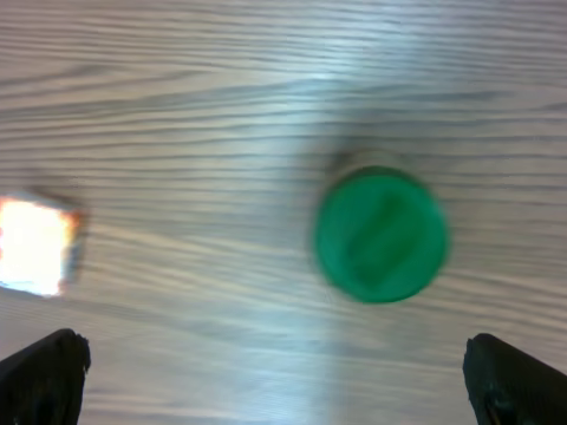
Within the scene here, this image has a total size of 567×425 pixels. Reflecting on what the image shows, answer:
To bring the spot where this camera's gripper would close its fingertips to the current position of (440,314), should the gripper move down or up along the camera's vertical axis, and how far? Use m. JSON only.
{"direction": "down", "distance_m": 0.039}

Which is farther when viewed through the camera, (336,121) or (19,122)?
(19,122)

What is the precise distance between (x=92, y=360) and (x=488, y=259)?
0.34 m

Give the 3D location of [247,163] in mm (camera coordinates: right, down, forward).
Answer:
(-25, -34, 268)

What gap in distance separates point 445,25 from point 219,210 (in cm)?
18.8

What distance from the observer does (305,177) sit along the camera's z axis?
263 millimetres

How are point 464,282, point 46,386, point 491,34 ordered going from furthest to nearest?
point 464,282 > point 491,34 > point 46,386

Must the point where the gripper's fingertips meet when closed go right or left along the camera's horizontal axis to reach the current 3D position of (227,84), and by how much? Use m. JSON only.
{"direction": "left", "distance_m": 0.037}

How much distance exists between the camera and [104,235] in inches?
12.03

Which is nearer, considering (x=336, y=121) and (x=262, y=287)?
(x=336, y=121)

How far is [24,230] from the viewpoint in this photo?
28.2 cm

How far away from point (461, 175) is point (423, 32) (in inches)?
3.57

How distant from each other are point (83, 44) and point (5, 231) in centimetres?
14.9

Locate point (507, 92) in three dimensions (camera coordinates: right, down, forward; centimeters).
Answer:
(13.4, -7.2, 22.7)

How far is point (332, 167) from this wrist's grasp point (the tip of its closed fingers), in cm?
17.9

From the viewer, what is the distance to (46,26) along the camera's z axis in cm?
26.5

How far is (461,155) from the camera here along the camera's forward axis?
242mm

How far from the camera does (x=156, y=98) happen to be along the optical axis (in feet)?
0.87

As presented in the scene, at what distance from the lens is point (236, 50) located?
0.812ft

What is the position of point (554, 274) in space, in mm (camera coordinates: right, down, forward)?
(180, 41, 252)

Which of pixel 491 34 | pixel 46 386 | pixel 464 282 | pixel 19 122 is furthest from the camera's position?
pixel 19 122

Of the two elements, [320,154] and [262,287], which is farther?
[262,287]

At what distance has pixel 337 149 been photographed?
0.834ft

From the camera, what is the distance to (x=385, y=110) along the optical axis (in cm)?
24.2

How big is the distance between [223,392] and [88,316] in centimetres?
13.5

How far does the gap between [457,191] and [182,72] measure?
7.82 inches

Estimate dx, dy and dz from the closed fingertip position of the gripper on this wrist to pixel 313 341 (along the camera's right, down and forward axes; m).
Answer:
(0.024, 0.066, 0.204)
